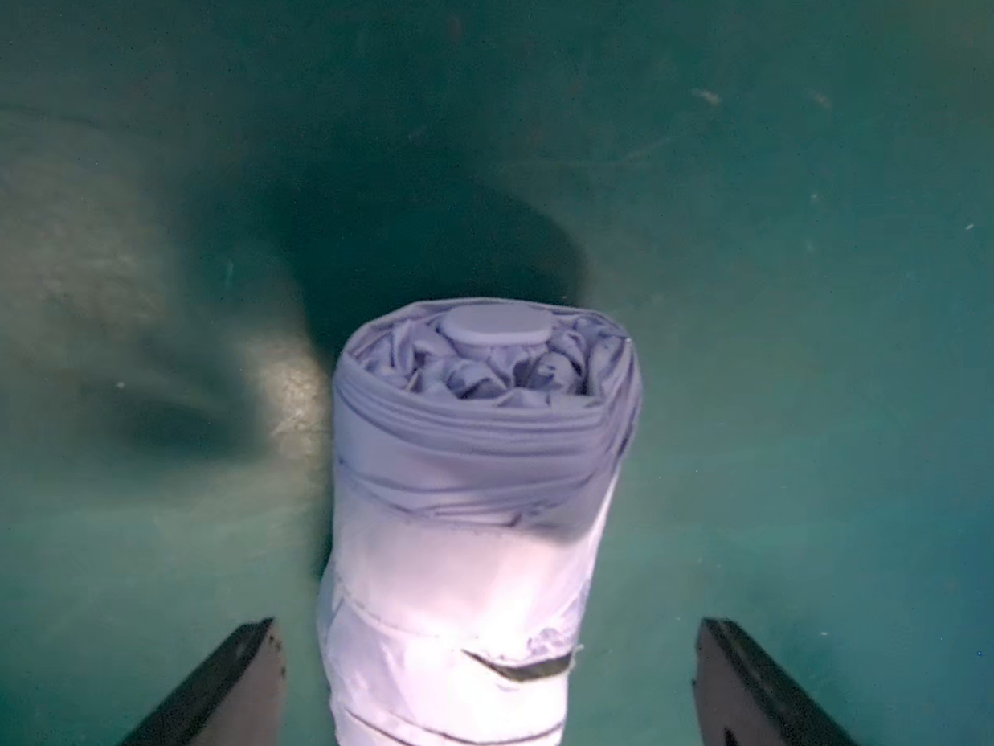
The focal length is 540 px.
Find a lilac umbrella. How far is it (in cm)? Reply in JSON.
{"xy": [471, 512], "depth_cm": 9.1}
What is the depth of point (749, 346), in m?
0.152
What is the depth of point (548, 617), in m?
0.106
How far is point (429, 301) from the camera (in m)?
0.109
